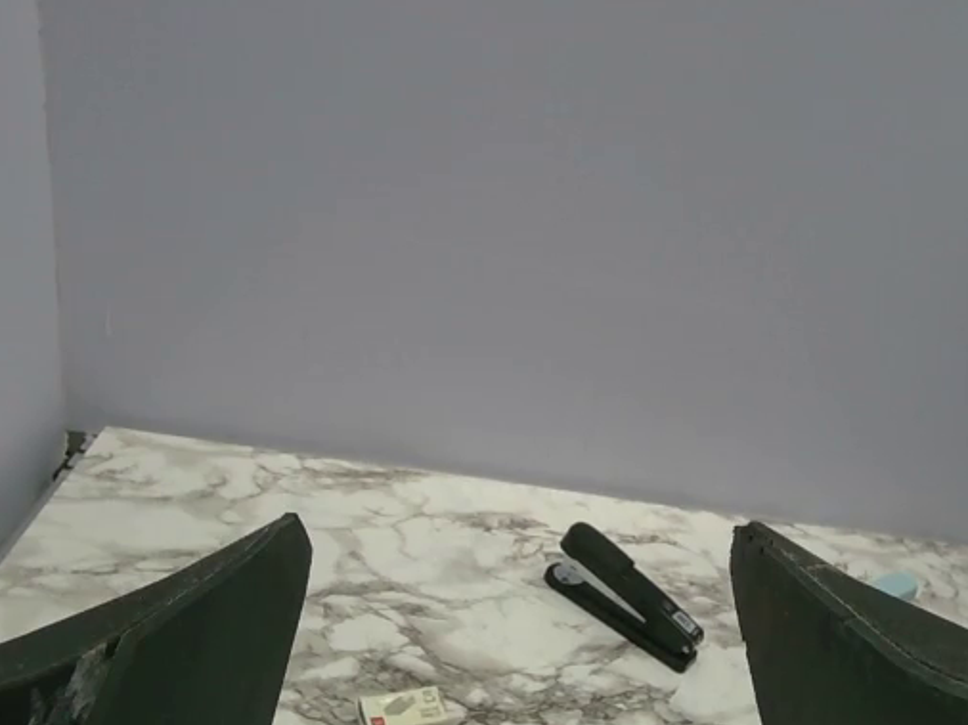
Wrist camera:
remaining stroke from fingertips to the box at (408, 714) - 103mm
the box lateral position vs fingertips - Left: 88mm
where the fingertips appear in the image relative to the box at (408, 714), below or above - Above
